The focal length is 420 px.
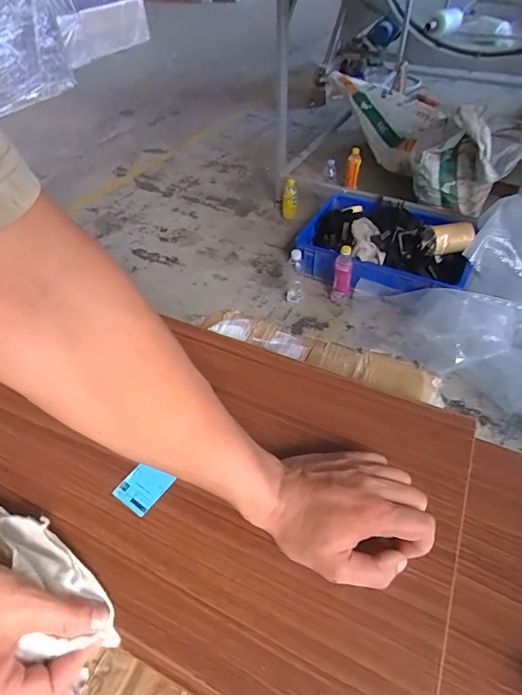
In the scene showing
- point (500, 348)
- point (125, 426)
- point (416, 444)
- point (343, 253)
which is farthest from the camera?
point (343, 253)

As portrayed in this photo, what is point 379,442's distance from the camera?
0.425 metres

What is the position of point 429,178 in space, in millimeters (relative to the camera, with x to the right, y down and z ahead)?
(648, -650, 1613)

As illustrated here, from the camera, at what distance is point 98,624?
1.043ft

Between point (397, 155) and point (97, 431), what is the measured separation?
6.600 ft

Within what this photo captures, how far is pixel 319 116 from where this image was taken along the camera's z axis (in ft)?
8.503

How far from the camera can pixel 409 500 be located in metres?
0.344

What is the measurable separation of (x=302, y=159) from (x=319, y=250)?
0.783 metres

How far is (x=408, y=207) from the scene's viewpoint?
1.608 m

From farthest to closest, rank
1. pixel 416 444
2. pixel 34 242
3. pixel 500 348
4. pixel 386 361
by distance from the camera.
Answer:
pixel 500 348 → pixel 386 361 → pixel 416 444 → pixel 34 242

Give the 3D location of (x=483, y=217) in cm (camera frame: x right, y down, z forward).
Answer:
(76.6, -44.9, 144.4)

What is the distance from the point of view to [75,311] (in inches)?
7.99

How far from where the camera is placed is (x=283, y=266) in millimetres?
1609

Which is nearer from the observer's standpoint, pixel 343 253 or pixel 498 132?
pixel 343 253

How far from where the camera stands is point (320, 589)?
336 millimetres

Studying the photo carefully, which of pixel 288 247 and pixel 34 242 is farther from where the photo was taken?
pixel 288 247

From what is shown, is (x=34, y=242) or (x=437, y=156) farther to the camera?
(x=437, y=156)

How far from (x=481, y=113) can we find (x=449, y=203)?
30.8 cm

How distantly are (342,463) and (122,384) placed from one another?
219 millimetres

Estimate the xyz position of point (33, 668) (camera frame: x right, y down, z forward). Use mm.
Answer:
(-157, 223, 291)

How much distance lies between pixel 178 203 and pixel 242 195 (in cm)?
31.4

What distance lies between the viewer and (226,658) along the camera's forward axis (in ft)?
1.009

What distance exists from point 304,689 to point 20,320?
0.307 meters
